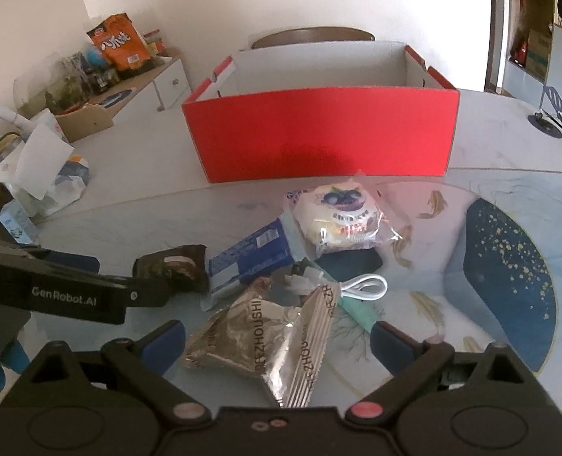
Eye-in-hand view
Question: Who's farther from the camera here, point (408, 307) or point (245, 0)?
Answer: Point (245, 0)

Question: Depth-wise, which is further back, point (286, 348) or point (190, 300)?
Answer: Point (190, 300)

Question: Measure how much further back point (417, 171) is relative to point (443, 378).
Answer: Roughly 0.239 m

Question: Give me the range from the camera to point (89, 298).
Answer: Roughly 0.128 m

